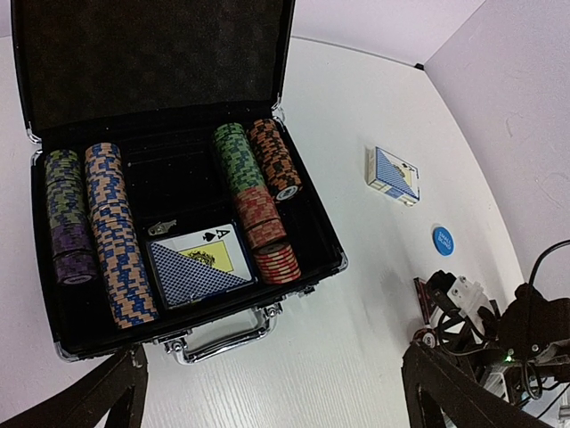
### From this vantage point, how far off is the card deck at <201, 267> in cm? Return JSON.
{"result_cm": 27.2}

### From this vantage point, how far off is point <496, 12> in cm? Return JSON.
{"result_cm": 51.9}

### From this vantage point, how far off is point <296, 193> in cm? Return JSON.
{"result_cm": 34.9}

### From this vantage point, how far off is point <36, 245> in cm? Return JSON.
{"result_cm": 21.1}

